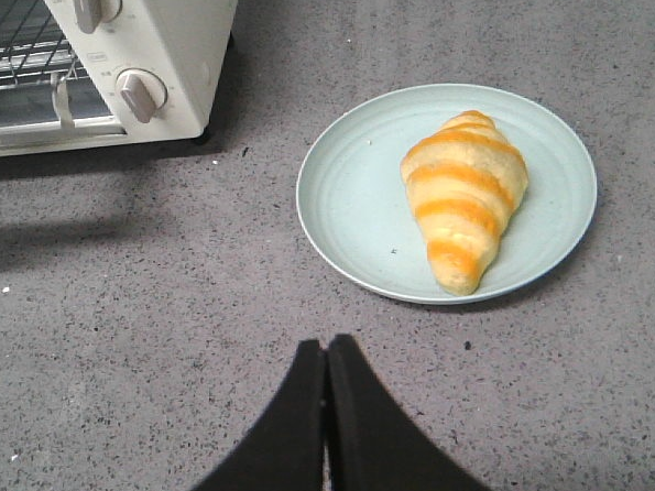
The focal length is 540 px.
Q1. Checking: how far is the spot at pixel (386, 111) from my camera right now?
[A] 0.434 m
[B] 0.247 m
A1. A

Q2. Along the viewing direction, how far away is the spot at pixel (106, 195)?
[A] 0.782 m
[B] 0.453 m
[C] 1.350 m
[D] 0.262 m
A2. B

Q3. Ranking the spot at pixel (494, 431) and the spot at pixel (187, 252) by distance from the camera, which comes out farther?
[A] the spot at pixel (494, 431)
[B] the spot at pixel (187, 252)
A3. B

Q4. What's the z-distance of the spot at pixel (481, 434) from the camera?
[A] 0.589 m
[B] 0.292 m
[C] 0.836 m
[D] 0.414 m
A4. B

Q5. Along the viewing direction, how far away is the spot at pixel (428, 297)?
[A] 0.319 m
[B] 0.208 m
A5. A

